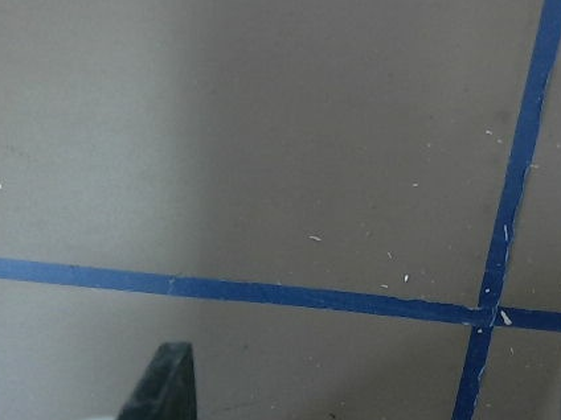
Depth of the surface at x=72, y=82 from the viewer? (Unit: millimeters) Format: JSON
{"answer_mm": 254}
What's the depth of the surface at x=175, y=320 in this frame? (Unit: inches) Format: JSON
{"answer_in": 11.3}
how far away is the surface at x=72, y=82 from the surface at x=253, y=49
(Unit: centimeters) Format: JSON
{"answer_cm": 7.4}
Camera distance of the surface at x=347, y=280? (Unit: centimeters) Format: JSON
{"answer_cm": 27.3}
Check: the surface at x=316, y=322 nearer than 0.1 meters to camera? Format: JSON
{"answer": false}
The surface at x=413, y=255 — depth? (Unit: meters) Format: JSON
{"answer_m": 0.267}
